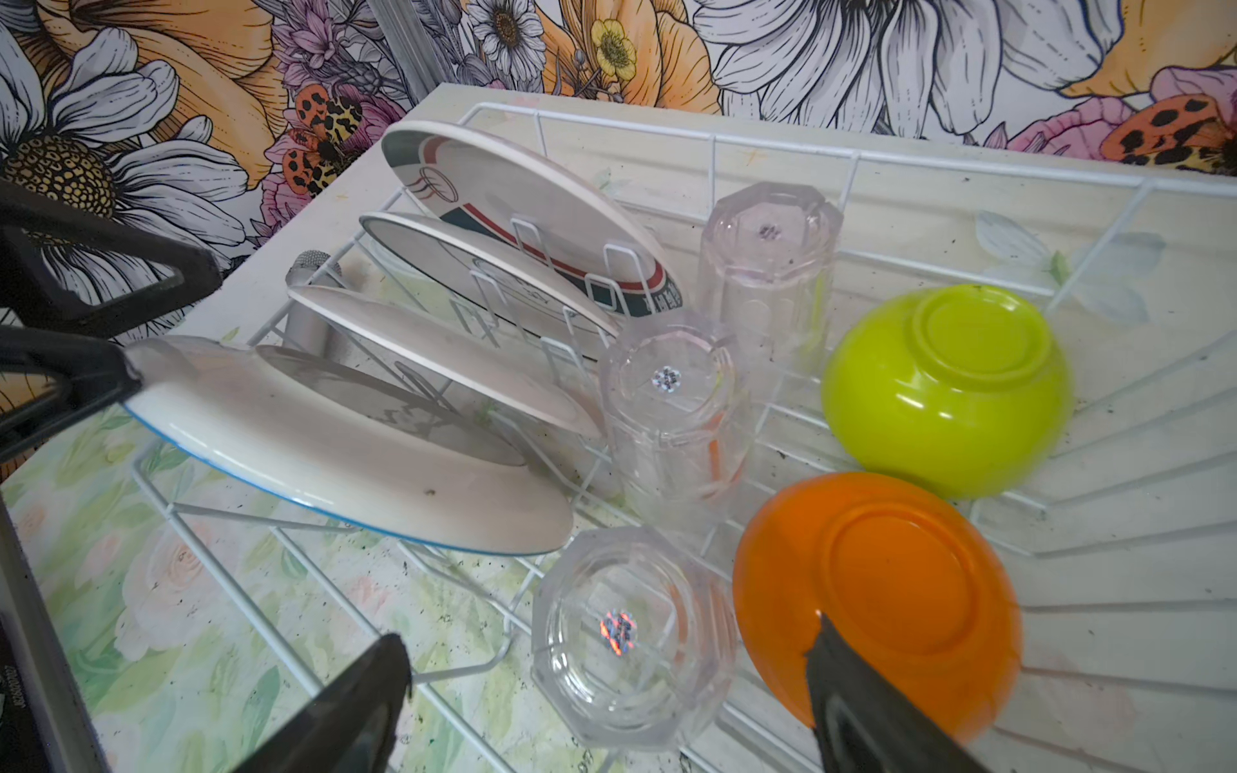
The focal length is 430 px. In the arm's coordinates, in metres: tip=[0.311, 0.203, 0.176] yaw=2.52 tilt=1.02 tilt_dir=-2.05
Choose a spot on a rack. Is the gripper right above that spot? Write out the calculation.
Rack: pixel (762, 726)
Spot straight below the gripper: (641, 667)
Gap right in the picture ≈ 0.042 m
Gap up in the picture ≈ -0.021 m
Picture right, in the arm's axes = (cos(yaw), sin(yaw)) = (cos(2.52), sin(2.52)) = (-0.813, 0.582)
Picture up, in the arm's axes = (-sin(yaw), cos(yaw)) = (-0.582, -0.813)
Move = gap right · picture right + gap up · picture up = 0.042 · (-0.813, 0.582) + (-0.021) · (-0.582, -0.813) = (-0.022, 0.042) m
Target = tip + move = (0.311, 0.203) + (-0.022, 0.042) = (0.289, 0.245) m
Distance to move = √((-0.022)² + 0.042²) = 0.047 m
Lined up (within 0.02 m)? 0.047 ≥ 0.02, so no
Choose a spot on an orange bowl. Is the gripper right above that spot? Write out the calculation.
Orange bowl: pixel (857, 549)
Spot straight below the gripper: (641, 667)
Gap right in the picture ≈ 0.084 m
Gap up in the picture ≈ 0.038 m
Picture right, in the arm's axes = (cos(yaw), sin(yaw)) = (cos(2.52), sin(2.52)) = (-0.813, 0.582)
Picture up, in the arm's axes = (-sin(yaw), cos(yaw)) = (-0.582, -0.813)
Move = gap right · picture right + gap up · picture up = 0.084 · (-0.813, 0.582) + 0.038 · (-0.582, -0.813) = (-0.090, 0.018) m
Target = tip + move = (0.311, 0.203) + (-0.090, 0.018) = (0.221, 0.221) m
Distance to move = √((-0.090)² + 0.018²) = 0.092 m
Lined up (within 0.02 m)? 0.092 ≥ 0.02, so no
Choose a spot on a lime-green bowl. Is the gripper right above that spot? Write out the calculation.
Lime-green bowl: pixel (947, 393)
Spot straight below the gripper: (641, 667)
Gap right in the picture ≈ 0.141 m
Gap up in the picture ≈ 0.101 m
Picture right, in the arm's axes = (cos(yaw), sin(yaw)) = (cos(2.52), sin(2.52)) = (-0.813, 0.582)
Picture up, in the arm's axes = (-sin(yaw), cos(yaw)) = (-0.582, -0.813)
Move = gap right · picture right + gap up · picture up = 0.141 · (-0.813, 0.582) + 0.101 · (-0.582, -0.813) = (-0.173, 0.000) m
Target = tip + move = (0.311, 0.203) + (-0.173, 0.000) = (0.138, 0.203) m
Distance to move = √((-0.173)² + 0.000²) = 0.173 m
Lined up (within 0.02 m)? 0.173 ≥ 0.02, so no
